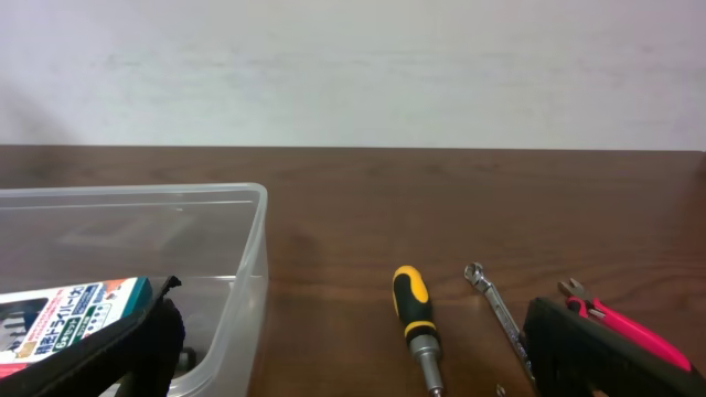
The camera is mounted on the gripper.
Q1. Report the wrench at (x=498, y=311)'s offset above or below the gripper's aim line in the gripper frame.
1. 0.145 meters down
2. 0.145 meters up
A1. 1. 0.145 meters down

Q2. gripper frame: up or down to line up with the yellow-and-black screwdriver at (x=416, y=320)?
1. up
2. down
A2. 2. down

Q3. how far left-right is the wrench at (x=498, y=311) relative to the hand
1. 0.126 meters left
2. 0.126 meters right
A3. 2. 0.126 meters right

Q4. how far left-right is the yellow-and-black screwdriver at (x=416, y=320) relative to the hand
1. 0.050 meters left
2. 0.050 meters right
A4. 2. 0.050 meters right

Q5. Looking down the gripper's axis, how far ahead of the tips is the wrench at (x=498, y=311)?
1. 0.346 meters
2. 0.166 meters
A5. 2. 0.166 meters

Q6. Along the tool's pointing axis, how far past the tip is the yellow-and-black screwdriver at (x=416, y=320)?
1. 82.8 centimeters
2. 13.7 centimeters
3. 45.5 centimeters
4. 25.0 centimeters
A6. 2. 13.7 centimeters

